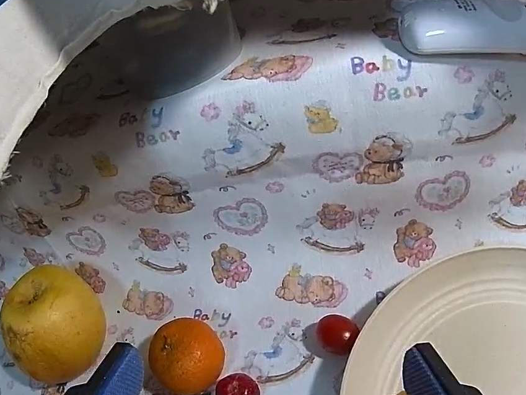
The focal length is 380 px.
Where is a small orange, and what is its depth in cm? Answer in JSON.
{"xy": [185, 361], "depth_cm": 21.4}
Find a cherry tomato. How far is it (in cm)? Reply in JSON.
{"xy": [336, 333], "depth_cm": 21.9}
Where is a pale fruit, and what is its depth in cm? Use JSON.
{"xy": [51, 319], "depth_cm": 22.7}
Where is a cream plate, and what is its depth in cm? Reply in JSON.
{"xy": [515, 319], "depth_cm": 19.8}
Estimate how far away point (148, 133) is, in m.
0.200
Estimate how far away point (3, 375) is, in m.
0.285
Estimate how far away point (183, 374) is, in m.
0.213
